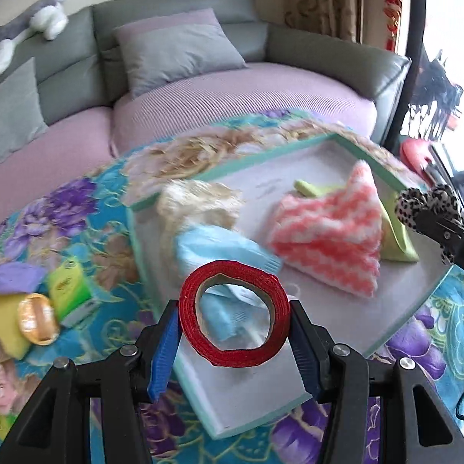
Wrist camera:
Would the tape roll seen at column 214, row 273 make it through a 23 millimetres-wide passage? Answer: No.
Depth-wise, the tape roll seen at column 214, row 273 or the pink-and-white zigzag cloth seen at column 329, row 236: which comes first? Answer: The tape roll.
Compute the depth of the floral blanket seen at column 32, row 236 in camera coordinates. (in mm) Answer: Around 263 millimetres.
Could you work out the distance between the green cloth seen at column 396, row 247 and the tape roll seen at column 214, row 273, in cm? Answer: Around 17.5 centimetres.
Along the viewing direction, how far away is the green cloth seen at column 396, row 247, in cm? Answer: Around 18.2 centimetres.
